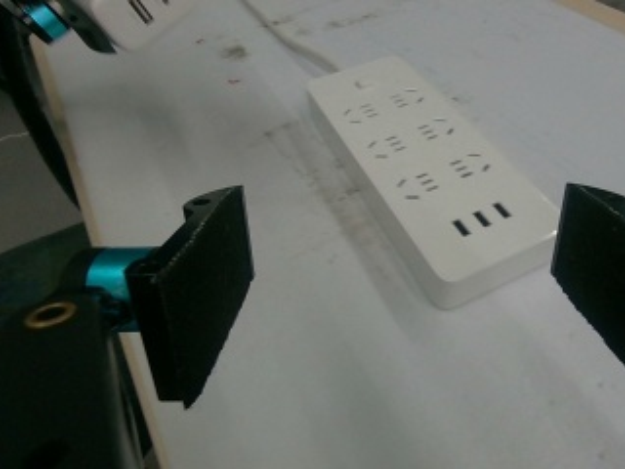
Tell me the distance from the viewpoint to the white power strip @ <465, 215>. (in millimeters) 245 mm
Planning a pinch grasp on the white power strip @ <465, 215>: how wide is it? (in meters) 0.090 m
